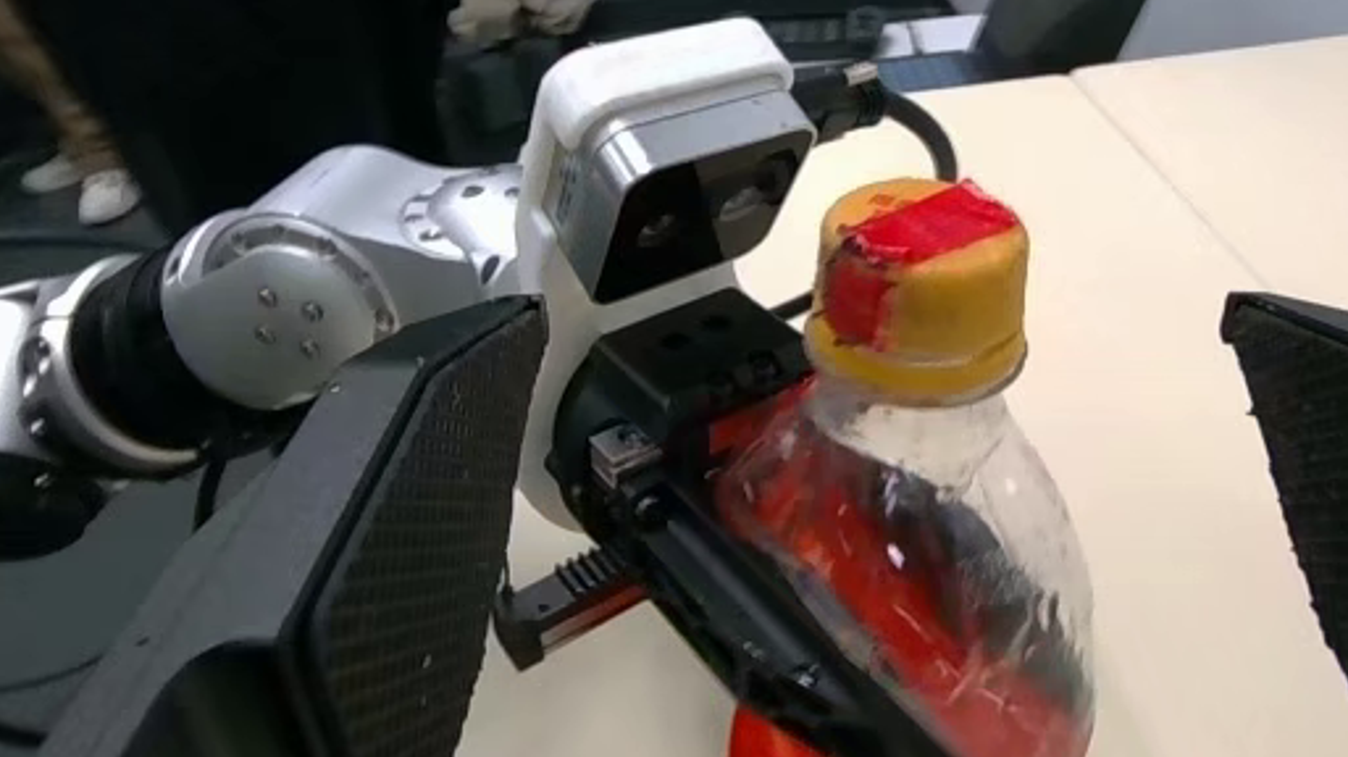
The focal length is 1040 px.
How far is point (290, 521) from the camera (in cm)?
6.3
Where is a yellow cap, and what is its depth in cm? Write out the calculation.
Location: (918, 316)
Endpoints: (819, 287), (1024, 293)
Span in pixels = √((1024 - 819)² + (293 - 287)²) = 205 px
Physical span ≈ 2.9 cm
Distance = focal length · physical span / span in pixels = 1040 · 2.9 / 205 = 14.7 cm
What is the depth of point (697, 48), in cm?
18.9
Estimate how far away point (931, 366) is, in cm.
14.4
